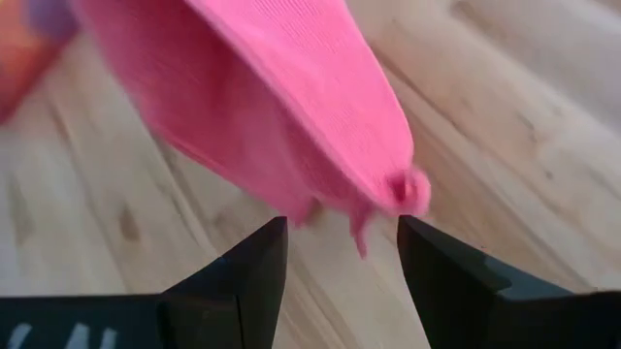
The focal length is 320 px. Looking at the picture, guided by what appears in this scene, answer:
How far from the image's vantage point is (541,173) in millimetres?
159

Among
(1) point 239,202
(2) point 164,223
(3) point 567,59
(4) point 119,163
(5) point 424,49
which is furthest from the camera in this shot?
(4) point 119,163

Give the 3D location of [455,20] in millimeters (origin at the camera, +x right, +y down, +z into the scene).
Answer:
(85, -94, 189)

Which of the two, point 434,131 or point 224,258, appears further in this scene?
point 434,131

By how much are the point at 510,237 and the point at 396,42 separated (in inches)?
5.27

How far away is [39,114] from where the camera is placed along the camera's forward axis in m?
0.368

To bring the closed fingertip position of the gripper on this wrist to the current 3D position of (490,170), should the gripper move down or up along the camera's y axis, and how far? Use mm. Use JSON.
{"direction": "up", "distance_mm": 22}

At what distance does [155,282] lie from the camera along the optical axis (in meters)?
0.254

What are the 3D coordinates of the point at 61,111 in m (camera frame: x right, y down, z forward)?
(-0.285, -0.072, 0.349)

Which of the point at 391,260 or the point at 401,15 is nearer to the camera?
the point at 391,260

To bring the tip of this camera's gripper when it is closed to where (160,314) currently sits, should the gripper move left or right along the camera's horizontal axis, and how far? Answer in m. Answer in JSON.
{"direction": "left", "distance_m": 0.028}

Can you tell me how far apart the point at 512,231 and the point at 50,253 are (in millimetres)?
408

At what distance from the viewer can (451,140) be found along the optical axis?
0.589ft

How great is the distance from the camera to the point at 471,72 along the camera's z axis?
0.593 feet

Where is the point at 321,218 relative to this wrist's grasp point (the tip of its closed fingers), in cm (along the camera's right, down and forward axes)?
(-0.7, 0.9, 9.6)

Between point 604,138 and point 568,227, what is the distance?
4.7 centimetres

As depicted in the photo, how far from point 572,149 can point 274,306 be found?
164 millimetres

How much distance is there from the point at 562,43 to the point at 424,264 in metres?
0.160

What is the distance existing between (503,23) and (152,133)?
280 mm

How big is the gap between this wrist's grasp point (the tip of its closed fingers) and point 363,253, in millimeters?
88

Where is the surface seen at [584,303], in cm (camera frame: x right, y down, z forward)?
(3.5, 1.6, 4.0)

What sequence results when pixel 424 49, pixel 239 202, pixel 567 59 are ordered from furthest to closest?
pixel 239 202, pixel 424 49, pixel 567 59

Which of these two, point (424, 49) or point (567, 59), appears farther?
point (424, 49)

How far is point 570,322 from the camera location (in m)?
0.042

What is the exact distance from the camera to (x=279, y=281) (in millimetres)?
92

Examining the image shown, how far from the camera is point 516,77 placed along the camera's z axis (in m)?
0.171

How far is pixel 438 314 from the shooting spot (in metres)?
0.078
